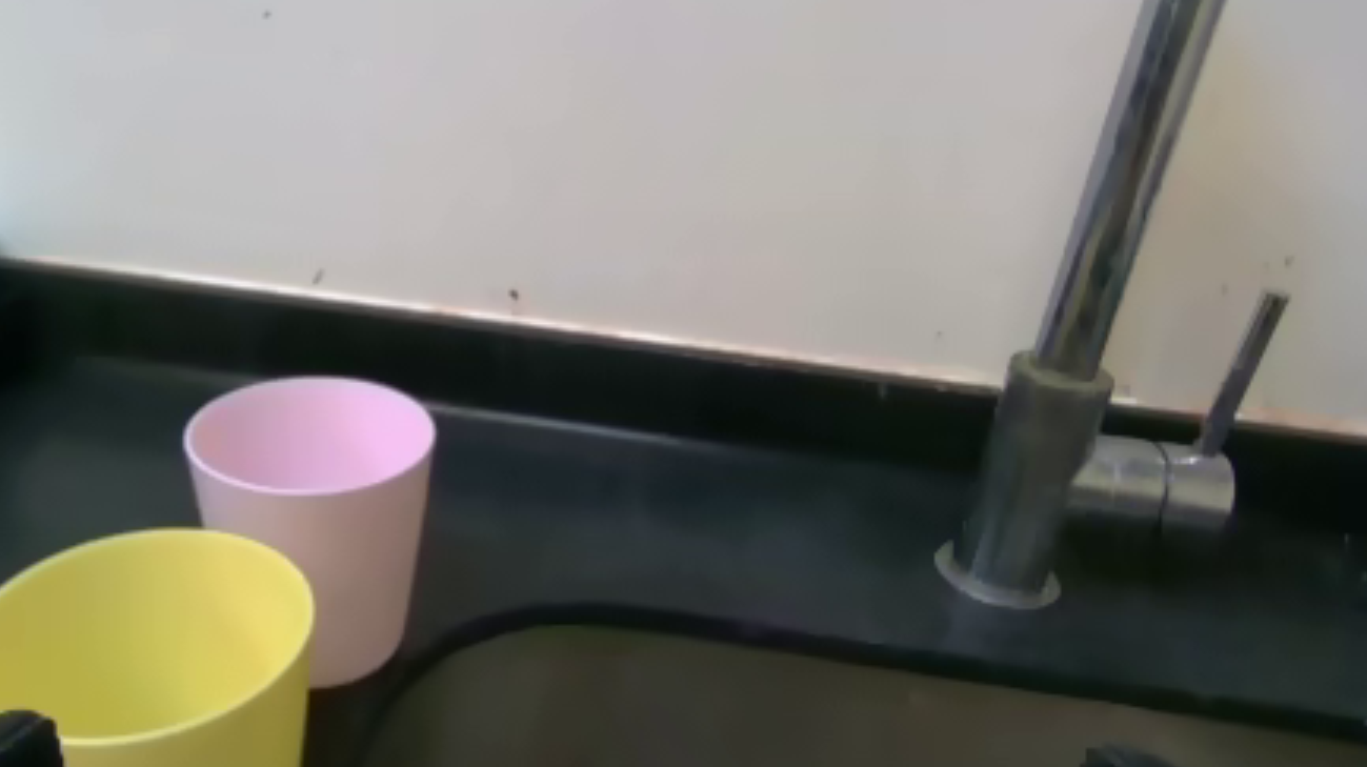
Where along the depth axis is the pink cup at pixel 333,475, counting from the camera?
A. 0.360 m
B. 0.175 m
A
